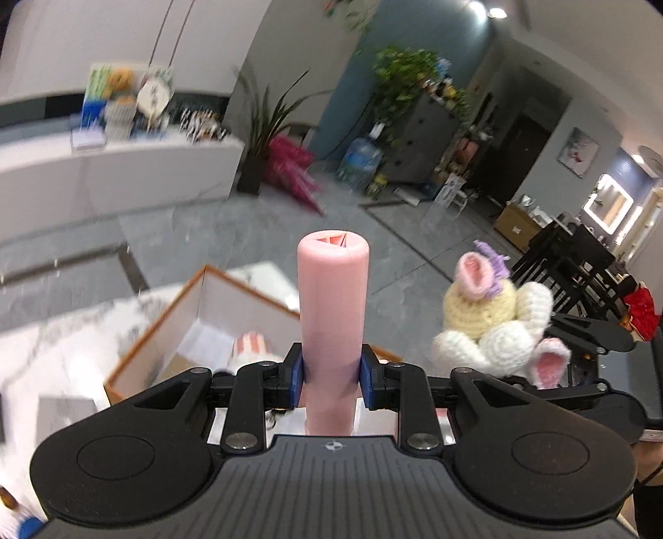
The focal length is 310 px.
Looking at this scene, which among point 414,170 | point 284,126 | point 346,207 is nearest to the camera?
point 284,126

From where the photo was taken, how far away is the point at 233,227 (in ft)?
4.379

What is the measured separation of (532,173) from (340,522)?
4404 mm

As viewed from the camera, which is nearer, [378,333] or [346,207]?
[378,333]

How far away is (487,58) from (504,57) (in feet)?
2.060

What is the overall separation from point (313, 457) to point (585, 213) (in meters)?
4.358

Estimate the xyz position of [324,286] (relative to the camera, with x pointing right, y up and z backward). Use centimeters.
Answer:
(-0.2, -0.2, -9.4)

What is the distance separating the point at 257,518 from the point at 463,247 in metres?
2.761

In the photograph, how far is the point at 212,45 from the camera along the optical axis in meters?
1.028

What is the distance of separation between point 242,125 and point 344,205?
34.01 inches

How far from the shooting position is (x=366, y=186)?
228.7 centimetres

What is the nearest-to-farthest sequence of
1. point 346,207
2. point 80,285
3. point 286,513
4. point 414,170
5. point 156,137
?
point 286,513 → point 80,285 → point 156,137 → point 346,207 → point 414,170

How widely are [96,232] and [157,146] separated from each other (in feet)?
1.355

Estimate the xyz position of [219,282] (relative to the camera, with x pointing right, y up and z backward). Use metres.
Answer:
(-0.143, -0.006, -0.373)

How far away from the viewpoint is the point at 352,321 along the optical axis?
0.104m

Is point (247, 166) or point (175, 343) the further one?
point (247, 166)

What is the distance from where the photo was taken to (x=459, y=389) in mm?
84

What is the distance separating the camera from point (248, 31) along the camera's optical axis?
108.6 centimetres

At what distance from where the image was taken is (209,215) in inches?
51.92

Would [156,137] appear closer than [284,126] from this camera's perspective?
Yes

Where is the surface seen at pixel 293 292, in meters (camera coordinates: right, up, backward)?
(-0.074, -0.027, -0.577)

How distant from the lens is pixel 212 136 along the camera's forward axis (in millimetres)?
1224

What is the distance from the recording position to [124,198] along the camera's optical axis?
1.025 m
